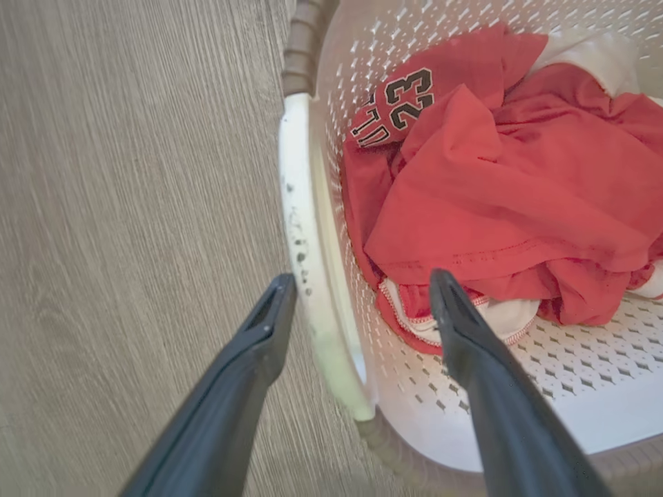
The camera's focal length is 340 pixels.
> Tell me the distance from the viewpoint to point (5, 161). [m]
0.271 m.
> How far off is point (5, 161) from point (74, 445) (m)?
Straight line: 0.240 m.
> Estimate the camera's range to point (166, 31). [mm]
258 mm, roughly.
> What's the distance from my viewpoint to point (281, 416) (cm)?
I'd say 30.4 cm.
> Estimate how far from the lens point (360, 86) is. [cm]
Point (360, 86) sits about 19.0 cm away.
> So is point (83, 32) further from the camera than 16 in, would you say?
No.
